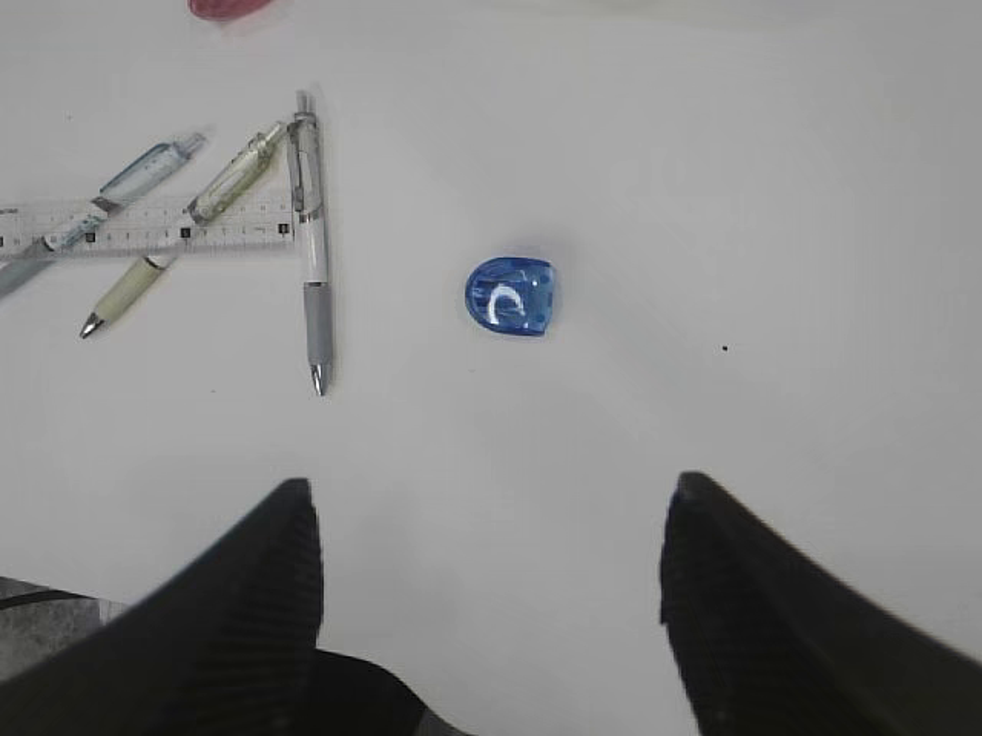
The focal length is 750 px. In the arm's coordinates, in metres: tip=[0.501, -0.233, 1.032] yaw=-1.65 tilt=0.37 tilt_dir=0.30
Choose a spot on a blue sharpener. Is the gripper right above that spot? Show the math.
Blue sharpener: at (513, 298)
Going straight down, the gripper lands at: (549, 348)
Offset right in the picture ~ -0.017 m
Offset up in the picture ~ 0.025 m
Picture right, in the arm's axes = (cos(yaw), sin(yaw)) = (cos(-1.65), sin(-1.65)) = (-0.079, -0.997)
Picture up, in the arm's axes = (-sin(yaw), cos(yaw)) = (0.997, -0.079)
Move = offset right * picture right + offset up * picture up = -0.017 * (-0.079, -0.997) + 0.025 * (0.997, -0.079) = (0.026, 0.015) m
Target = tip + move = (0.501, -0.233) + (0.026, 0.015) = (0.527, -0.218) m
Distance to move = sqrt(0.026**2 + 0.015**2) = 0.030 m
Lined up (within 0.02 m)? 0.030 >= 0.02, so no
